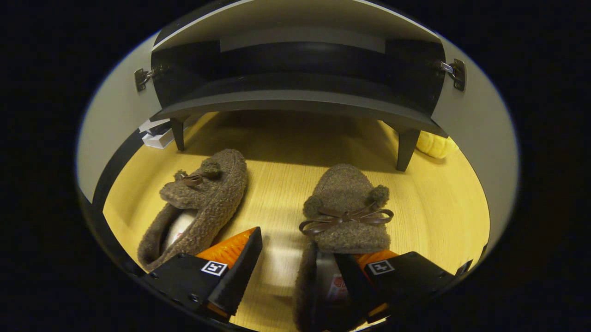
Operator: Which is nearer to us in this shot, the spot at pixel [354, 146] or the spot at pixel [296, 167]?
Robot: The spot at pixel [296, 167]
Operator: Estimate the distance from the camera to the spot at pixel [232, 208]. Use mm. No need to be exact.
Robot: Around 157 mm
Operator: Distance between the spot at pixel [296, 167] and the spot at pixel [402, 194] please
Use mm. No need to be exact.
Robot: Around 184 mm
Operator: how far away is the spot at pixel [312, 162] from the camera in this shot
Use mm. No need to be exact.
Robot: Around 242 mm
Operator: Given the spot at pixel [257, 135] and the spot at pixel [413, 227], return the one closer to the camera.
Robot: The spot at pixel [413, 227]
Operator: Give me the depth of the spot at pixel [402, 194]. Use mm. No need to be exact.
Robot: Around 191 mm
